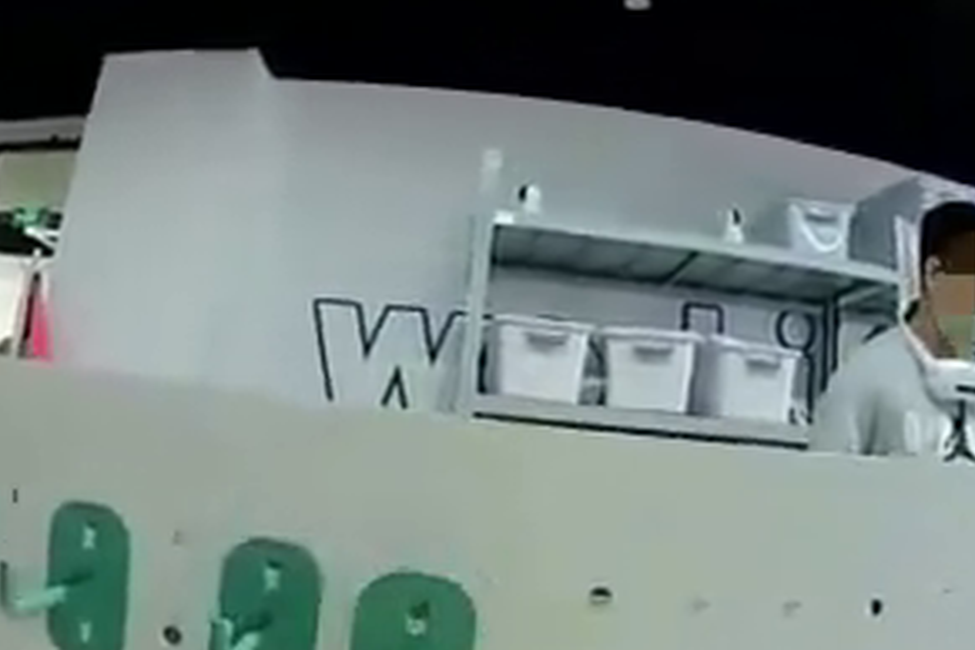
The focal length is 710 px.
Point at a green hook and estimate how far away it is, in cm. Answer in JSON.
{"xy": [413, 631], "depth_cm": 15.6}
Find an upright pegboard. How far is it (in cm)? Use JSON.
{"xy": [691, 631], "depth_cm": 15.0}
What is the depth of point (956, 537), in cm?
14.3
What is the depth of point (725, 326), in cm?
253.5
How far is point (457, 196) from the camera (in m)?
2.75
